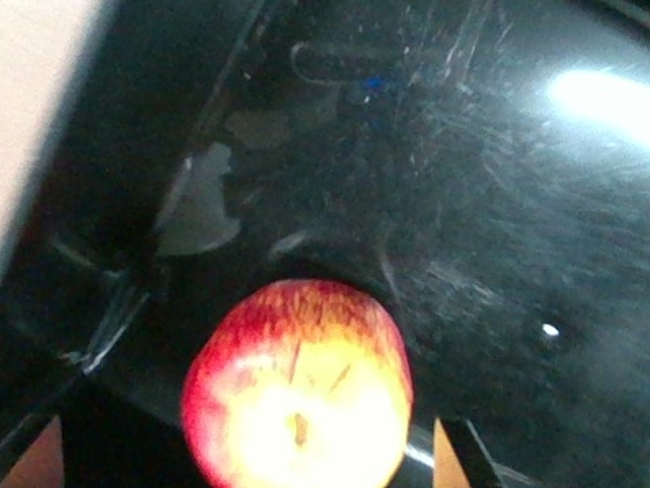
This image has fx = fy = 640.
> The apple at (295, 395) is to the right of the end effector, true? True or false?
True
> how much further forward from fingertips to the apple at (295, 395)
0.018 metres
